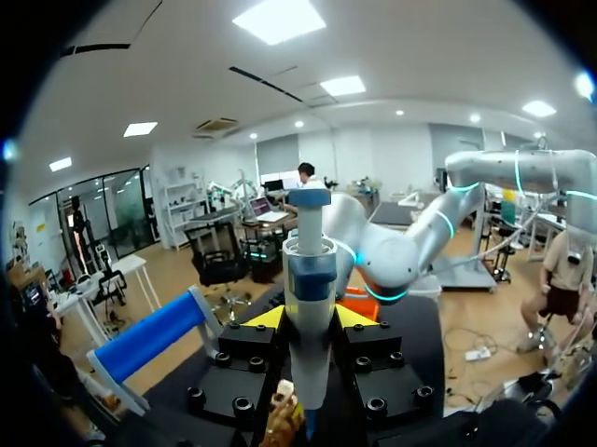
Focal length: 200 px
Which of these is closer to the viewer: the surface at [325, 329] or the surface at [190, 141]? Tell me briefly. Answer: It's the surface at [325, 329].
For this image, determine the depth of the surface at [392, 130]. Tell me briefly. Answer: I'd estimate 14.1 feet.
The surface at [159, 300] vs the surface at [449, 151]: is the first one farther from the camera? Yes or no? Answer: no
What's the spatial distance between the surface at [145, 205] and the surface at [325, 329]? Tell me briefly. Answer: Looks like 20.8 feet.
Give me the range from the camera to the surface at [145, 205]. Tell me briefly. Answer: The camera is 14.0 feet from the surface at [145, 205].
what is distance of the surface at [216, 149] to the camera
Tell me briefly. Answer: Its depth is about 16.1 feet.
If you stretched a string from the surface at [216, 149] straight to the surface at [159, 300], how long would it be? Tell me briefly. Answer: Just about 14.7 feet.
